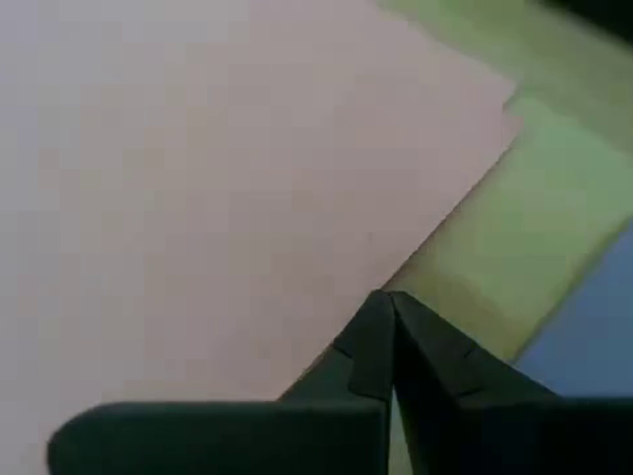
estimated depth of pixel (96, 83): 15.3 centimeters
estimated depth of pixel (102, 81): 15.3 centimeters
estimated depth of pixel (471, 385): 6.0 centimeters
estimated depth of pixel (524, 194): 12.2 centimeters
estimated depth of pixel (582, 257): 11.4 centimeters
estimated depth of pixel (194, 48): 15.3 centimeters
